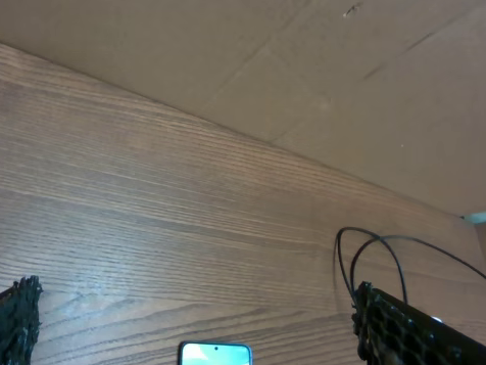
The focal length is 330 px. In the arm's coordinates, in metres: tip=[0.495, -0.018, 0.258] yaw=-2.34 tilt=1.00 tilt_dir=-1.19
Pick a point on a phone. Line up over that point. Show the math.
Phone: at (203, 351)
Spot straight below the gripper: (44, 319)
Gap right in the image ≈ 0.166 m
Gap up in the image ≈ -0.027 m
Image right, in the arm's axes = (cos(yaw), sin(yaw)) = (cos(-2.34), sin(-2.34)) = (-0.696, -0.718)
Image up, in the arm's axes = (-sin(yaw), cos(yaw)) = (0.718, -0.696)
Move = gap right × image right + gap up × image up = 0.166 × (-0.696, -0.718) + (-0.027) × (0.718, -0.696) = (-0.135, -0.100) m
New position = tip + move = (0.495, -0.018) + (-0.135, -0.100) = (0.360, -0.118) m
Length of the move = √((-0.135)² + (-0.100)²) = 0.168 m
Lined up before the move (within 0.02 m)? 0.168 ≥ 0.02, so no
